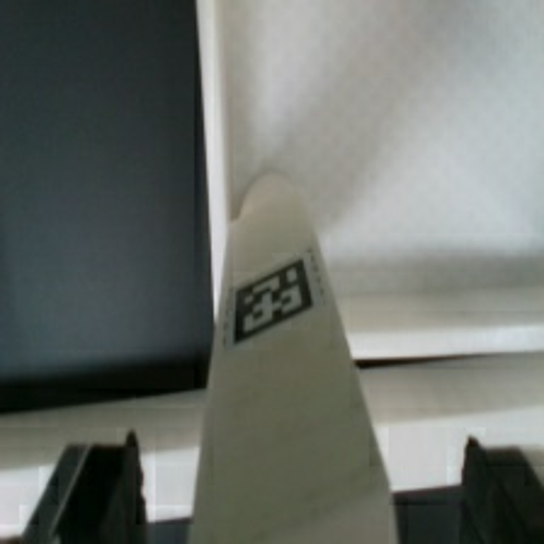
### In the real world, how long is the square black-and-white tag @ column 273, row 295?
About 0.022 meters, I think.

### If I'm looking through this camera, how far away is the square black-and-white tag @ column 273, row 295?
That's 0.104 meters.

